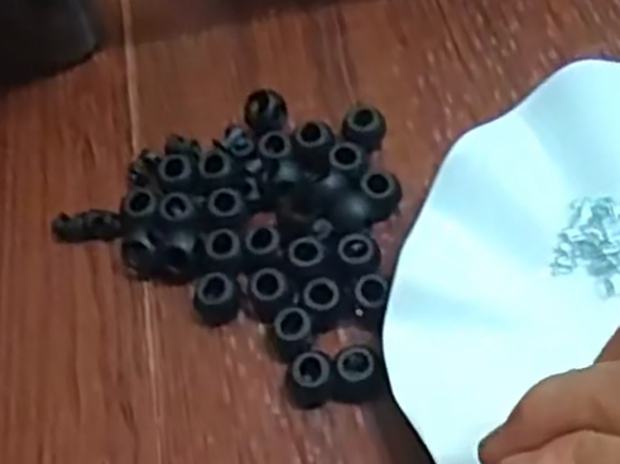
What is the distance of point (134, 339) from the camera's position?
0.942 ft

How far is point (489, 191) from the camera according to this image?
27.3 centimetres

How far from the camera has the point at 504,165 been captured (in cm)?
27.6

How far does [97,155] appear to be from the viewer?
326 millimetres

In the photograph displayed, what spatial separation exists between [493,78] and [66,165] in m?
0.164

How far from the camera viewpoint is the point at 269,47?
344 millimetres

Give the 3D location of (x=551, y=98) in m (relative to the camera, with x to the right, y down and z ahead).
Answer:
(0.080, -0.044, 0.282)

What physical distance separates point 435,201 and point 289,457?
0.091 m

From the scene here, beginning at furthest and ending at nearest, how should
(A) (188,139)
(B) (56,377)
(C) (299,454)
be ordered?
(A) (188,139) → (B) (56,377) → (C) (299,454)

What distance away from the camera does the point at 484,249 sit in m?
0.268

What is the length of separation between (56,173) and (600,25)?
214mm

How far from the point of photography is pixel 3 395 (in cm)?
28.3

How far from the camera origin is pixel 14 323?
11.70 inches

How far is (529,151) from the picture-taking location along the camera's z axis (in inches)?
10.94

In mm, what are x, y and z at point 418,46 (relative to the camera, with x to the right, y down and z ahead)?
(42, -72, 331)

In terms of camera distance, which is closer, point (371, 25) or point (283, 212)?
point (283, 212)

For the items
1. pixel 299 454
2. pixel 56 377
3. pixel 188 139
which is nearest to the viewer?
pixel 299 454

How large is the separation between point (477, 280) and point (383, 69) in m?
0.103

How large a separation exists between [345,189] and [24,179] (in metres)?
0.125

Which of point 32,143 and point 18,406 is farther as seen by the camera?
point 32,143

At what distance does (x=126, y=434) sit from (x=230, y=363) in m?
0.038

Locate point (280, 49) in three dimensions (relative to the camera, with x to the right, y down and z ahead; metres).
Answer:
(-0.012, -0.073, 0.343)
